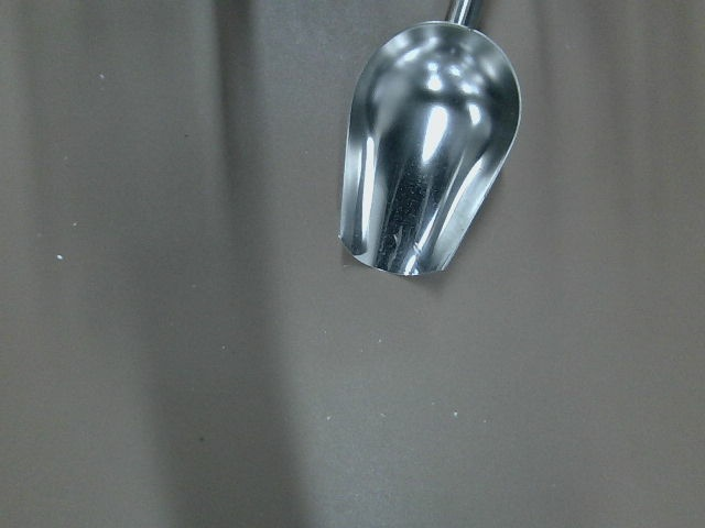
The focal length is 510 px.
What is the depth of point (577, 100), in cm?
33.0
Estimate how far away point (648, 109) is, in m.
0.331
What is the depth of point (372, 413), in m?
0.333
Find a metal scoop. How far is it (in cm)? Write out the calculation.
Position in the image: (436, 103)
Edges: (350, 115), (507, 154)
Apparent span = sqrt((507 - 350)^2 + (154 - 115)^2) = 162 px
Physical span ≈ 9.4 cm
Distance from the camera = focal length * physical span / apparent span = 510 * 9.4 / 162 = 29.6 cm
